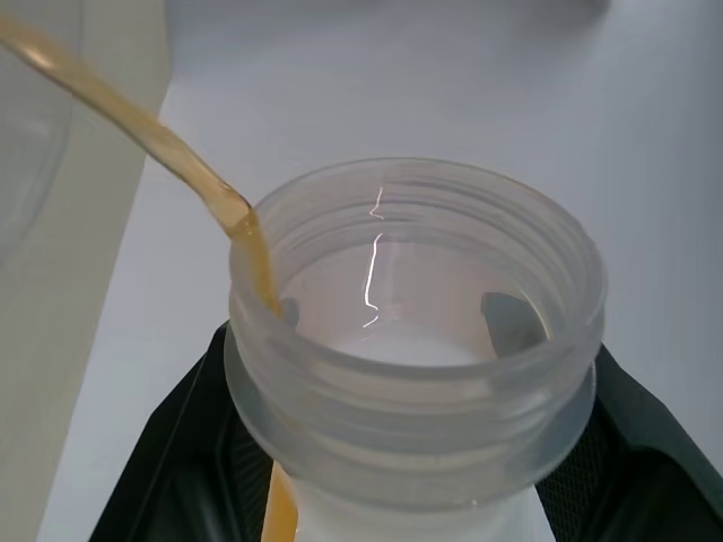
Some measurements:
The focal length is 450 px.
Q: How far does the camera sit from the spot at <191, 374> (mm)?
A: roughly 69 millimeters
Q: Depth estimate for the spot at <610, 370>, please. I need it in mm.
A: roughly 71 millimeters
Q: What distance separates the spot at <208, 374> from the camera (mm)?
A: roughly 68 millimeters
Q: Does the spot at <548, 489> lie beyond 50 millimeters of the camera? True or false?
A: true
